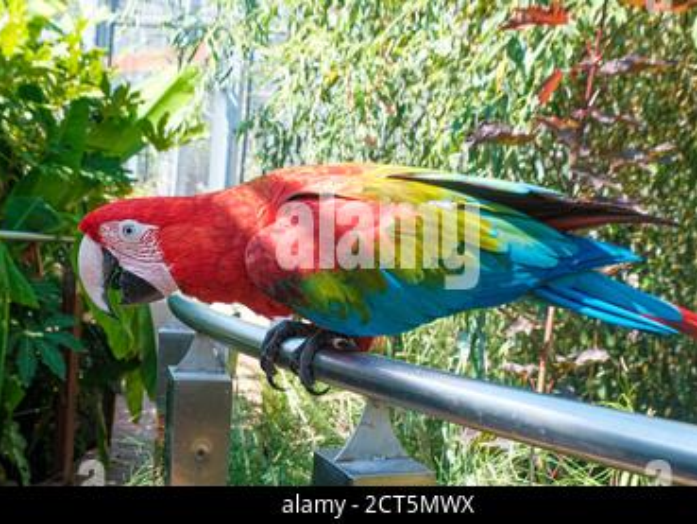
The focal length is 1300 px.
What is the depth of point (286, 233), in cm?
145.6
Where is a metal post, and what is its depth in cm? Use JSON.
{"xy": [199, 417], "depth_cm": 143.7}
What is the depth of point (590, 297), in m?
1.42
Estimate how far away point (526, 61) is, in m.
2.06
